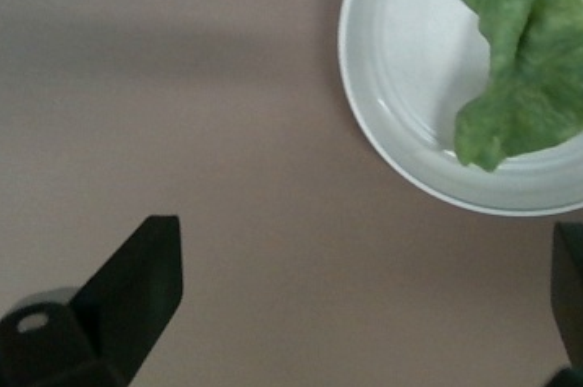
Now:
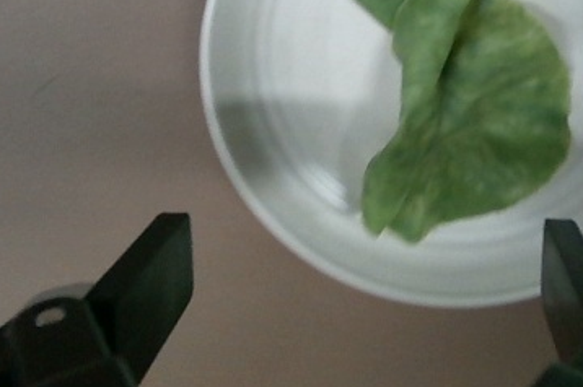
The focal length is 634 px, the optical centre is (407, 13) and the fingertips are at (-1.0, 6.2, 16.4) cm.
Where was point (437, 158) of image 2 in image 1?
[509, 107]
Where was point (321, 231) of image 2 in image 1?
[420, 163]
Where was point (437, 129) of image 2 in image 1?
[512, 86]
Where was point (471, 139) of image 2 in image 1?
[534, 92]
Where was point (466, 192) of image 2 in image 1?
[530, 132]
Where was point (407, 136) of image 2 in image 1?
[494, 92]
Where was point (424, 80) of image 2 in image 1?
[507, 50]
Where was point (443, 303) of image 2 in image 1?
[511, 214]
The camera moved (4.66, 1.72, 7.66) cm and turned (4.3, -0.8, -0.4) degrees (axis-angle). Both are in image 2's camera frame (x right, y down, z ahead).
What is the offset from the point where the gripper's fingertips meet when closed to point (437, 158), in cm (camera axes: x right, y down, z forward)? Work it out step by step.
Match in image 1: (509, 107)
Lens distortion: small
Without the rotation = (509, 107) rotated by (-4.3, 0.8, 0.4) degrees = (519, 157)
Shift in x = 519 - 437 = 82 px
Pixels from centre = 519 - 407 = 112 px
Depth = (focal length * move right - pixels from centre * move ahead) / shift = (634 * 4.66 - 112 * 7.66) / 82 = (2954.44 - 857.92) / 82 = 2096.52 / 82 = 25.6 cm
Right of the camera = (x - centre x) * depth / focal length = (437 - 407) * 25.6 / 634 = 1.2 cm
Down from the camera = (y - centre y) * depth / focal length = (158 - 13) * 25.6 / 634 = 5.9 cm
From the fingertips = (right, down, depth) - fingertips = (1.2, 5.9, 25.6) - (-1.0, 6.2, 16.4) = (2.2, -0.3, 9.2) cm
Is that point where the fingertips would close? no
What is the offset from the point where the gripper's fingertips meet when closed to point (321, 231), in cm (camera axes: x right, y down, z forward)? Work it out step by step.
Match in image 1: (420, 163)
Lens distortion: small
Without the rotation = (420, 163) rotated by (-4.3, 0.8, 0.4) degrees = (428, 214)
Shift in x = 428 - 321 = 107 px
Pixels from centre = 428 - 407 = 21 px
Depth = (focal length * move right - pixels from centre * move ahead) / shift = (634 * 4.66 - 21 * 7.66) / 107 = (2954.44 - 160.86) / 107 = 2793.58 / 107 = 26.1 cm
Right of the camera = (x - centre x) * depth / focal length = (321 - 407) * 26.1 / 634 = -3.5 cm
Down from the camera = (y - centre y) * depth / focal length = (231 - 13) * 26.1 / 634 = 9.0 cm
From the fingertips = (right, down, depth) - fingertips = (-3.5, 9.0, 26.1) - (-1.0, 6.2, 16.4) = (-2.5, 2.8, 9.7) cm
Is that point where the fingertips would close? no
